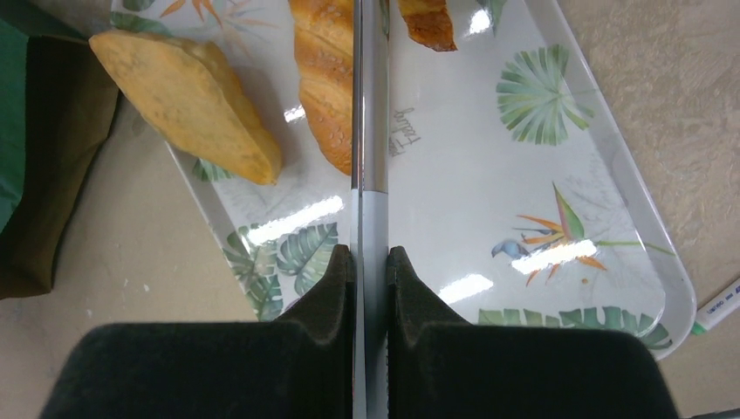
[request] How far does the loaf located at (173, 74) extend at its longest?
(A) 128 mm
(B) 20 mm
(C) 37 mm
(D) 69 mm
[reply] A
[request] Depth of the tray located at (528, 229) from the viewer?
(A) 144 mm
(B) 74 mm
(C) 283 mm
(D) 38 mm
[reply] C
